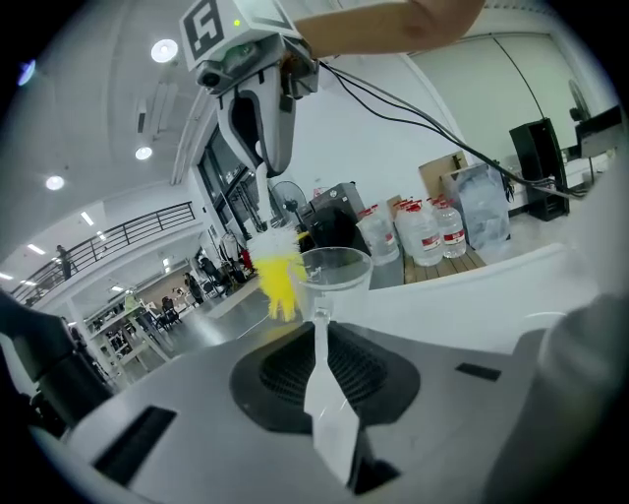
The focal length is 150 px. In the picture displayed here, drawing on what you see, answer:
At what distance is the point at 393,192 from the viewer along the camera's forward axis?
177.8 cm

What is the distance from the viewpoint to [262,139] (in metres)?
0.12

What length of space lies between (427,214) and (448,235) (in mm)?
354

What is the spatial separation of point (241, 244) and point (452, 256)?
455.4 centimetres

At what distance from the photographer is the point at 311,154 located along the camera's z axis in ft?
6.75

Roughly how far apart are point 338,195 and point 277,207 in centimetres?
205.3

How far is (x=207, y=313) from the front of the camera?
2.57 m

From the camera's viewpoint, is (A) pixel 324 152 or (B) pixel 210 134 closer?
(A) pixel 324 152

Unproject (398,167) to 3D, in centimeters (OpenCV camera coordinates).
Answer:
(104.7, -106.6, 162.1)

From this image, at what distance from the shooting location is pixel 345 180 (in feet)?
6.61

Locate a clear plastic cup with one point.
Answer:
(334, 278)

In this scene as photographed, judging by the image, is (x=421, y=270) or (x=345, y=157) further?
(x=345, y=157)

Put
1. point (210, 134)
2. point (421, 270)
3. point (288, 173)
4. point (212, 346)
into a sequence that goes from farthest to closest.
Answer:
point (210, 134) > point (288, 173) > point (212, 346) > point (421, 270)

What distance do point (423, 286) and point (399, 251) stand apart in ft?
4.61

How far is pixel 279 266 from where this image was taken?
0.506 ft

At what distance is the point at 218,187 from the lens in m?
3.86

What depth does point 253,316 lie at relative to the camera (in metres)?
1.56

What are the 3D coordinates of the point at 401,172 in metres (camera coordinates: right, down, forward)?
(1.086, -1.004, 1.630)
